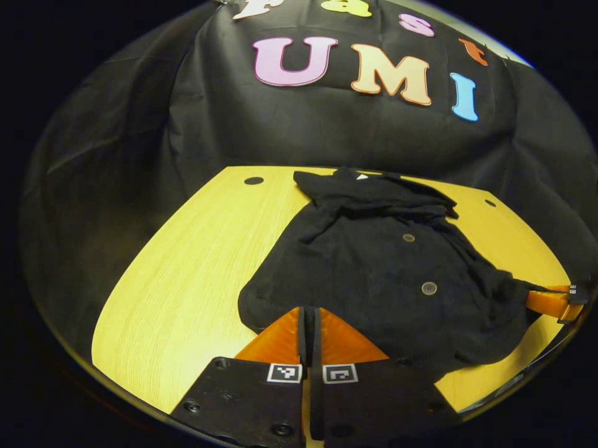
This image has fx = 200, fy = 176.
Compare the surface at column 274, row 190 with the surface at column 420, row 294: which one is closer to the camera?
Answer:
surface at column 420, row 294
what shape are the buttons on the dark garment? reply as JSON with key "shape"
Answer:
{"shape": "round"}
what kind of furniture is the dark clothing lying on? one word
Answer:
Table
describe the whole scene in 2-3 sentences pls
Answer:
A fisheye wrist view shows a dark garment with buttons spread on a light wood-look surface, with a black cloth backdrop behind it and colorful letters along the top. A gripper with orange fingers and square markers is at the bottom of the frame. Another orange fingertip with a dark mount is at the right, by the edge of the garment.
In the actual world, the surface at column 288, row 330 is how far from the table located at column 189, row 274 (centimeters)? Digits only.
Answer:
19.1
